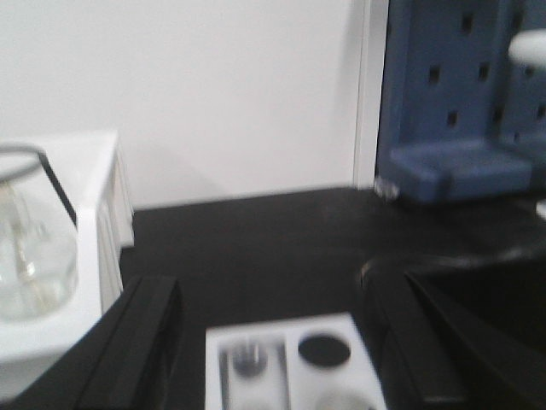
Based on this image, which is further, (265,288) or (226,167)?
(226,167)

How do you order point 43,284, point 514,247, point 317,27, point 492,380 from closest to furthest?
point 492,380 < point 43,284 < point 514,247 < point 317,27

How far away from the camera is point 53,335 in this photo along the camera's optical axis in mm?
248

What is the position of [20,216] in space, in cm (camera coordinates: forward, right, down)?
(32.8, -19.5, 1.9)

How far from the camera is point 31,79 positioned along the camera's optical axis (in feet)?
1.523

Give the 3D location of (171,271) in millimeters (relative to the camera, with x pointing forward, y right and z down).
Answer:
(414, -98, 78)

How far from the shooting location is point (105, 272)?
28.5 centimetres

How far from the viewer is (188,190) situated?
21.75 inches

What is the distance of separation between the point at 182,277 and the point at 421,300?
0.338m

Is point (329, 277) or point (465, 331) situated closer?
point (465, 331)

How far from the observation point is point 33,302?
0.336m

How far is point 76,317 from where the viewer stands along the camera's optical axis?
25.3cm

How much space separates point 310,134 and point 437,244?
21.4 centimetres

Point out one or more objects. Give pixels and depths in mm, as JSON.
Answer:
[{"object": "blue pegboard", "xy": [465, 95], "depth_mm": 550}, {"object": "rack", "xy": [291, 369], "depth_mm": 175}]

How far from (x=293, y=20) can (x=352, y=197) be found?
0.763 feet

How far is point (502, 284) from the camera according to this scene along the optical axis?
421 mm

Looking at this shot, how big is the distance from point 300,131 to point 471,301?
281 mm

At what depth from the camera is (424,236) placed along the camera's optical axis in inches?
18.06
